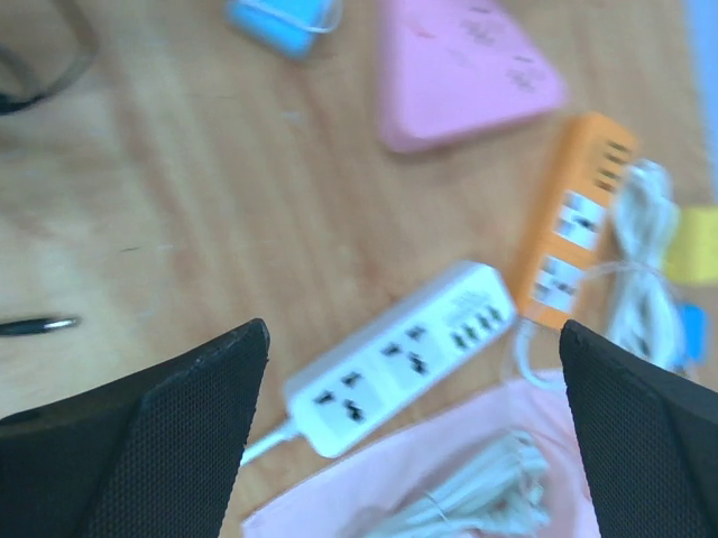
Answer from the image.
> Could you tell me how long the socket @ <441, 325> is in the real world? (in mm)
Approx. 160 mm.
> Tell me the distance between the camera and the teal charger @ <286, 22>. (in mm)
Approx. 260 mm.
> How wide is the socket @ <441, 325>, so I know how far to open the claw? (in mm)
Approx. 56 mm.
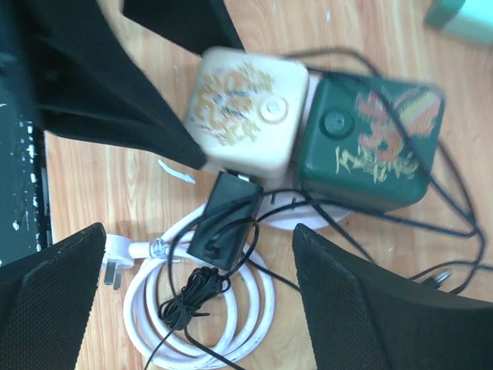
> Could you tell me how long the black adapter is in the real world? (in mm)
Approx. 48 mm.
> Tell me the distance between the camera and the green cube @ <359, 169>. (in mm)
Approx. 149 mm.
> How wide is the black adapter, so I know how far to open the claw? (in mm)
Approx. 26 mm.
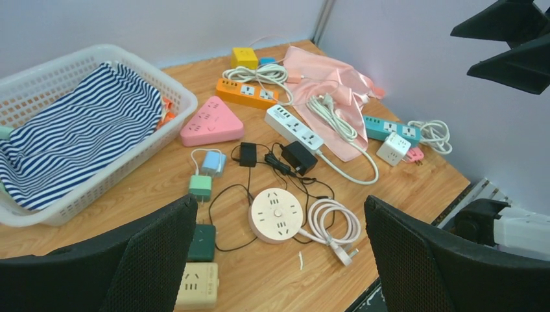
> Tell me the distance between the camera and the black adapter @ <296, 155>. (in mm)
Approx. 624 mm.
